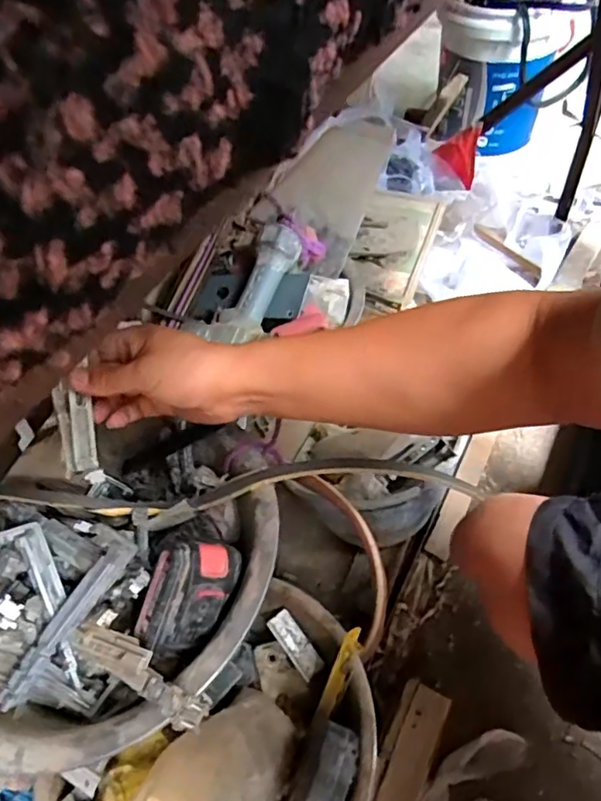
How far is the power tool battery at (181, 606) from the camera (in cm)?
51.5
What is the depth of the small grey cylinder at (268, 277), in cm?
64.3
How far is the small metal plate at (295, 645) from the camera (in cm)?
73.1
